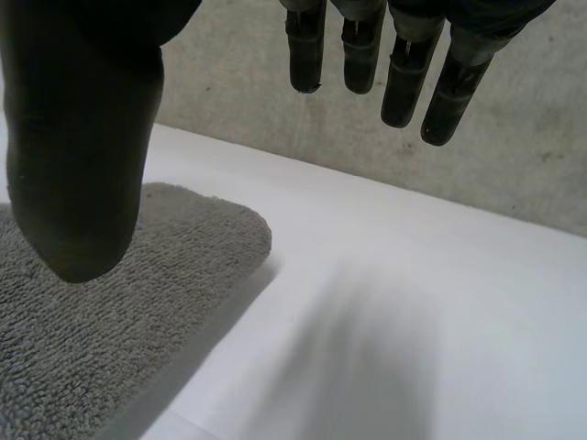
Given point x=159, y=419 and point x=200, y=23, the farther one from the lens is point x=200, y=23.
The distance from the camera to point x=541, y=222 comes out to 57.6 centimetres.
Between point x=176, y=62 and point x=414, y=275, the one closer to the camera is point x=414, y=275.
